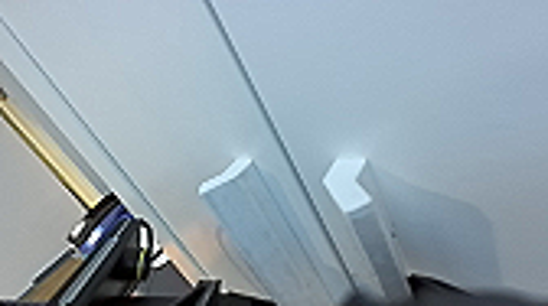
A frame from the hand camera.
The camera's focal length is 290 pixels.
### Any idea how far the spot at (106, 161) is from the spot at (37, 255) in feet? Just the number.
6.0

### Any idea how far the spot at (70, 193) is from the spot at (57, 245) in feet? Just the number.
1.0

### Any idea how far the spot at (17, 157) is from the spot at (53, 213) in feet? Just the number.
1.2

